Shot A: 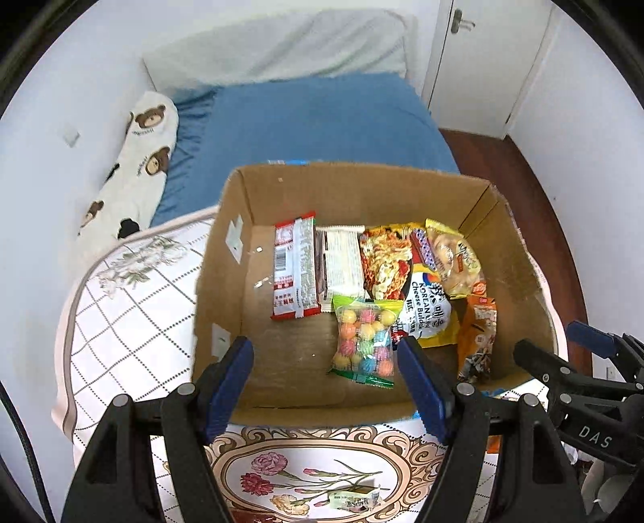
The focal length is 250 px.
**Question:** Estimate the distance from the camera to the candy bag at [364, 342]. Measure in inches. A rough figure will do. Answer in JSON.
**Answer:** {"value_in": 9}

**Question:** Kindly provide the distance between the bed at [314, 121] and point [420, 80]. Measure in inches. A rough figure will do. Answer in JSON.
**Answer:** {"value_in": 37}

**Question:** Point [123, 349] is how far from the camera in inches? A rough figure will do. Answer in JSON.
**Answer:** {"value_in": 9}

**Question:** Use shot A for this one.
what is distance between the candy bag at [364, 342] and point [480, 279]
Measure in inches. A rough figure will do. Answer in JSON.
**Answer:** {"value_in": 7}

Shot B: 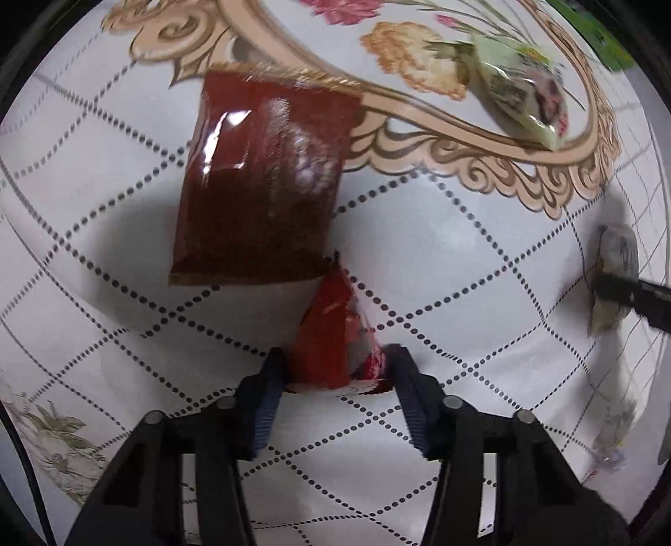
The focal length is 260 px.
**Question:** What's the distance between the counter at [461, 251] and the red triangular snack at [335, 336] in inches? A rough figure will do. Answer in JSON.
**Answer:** {"value_in": 3}

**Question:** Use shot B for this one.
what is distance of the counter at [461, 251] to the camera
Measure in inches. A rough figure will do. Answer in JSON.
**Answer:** {"value_in": 4}

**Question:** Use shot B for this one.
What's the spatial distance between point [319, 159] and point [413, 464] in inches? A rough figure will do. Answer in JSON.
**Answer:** {"value_in": 7}

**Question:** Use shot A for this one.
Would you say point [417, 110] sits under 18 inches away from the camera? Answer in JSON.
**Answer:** {"value": false}

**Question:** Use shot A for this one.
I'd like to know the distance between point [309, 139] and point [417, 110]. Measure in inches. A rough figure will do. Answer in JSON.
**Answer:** {"value_in": 22}

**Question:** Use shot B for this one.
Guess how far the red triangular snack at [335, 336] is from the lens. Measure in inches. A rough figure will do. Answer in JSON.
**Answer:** {"value_in": 3}

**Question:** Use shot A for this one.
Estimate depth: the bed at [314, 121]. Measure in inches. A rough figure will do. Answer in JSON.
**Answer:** {"value_in": 35}

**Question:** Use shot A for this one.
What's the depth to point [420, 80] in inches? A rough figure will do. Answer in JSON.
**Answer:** {"value_in": 45}

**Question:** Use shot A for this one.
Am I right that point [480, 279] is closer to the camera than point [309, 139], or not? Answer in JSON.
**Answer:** {"value": true}

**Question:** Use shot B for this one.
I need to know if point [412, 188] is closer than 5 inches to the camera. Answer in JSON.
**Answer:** {"value": true}

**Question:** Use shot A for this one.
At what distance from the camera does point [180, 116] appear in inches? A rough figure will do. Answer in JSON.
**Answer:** {"value_in": 38}

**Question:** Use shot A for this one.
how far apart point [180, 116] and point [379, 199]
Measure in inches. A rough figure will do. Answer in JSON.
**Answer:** {"value_in": 52}

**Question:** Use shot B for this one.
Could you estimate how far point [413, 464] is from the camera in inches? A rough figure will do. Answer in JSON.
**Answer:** {"value_in": 5}

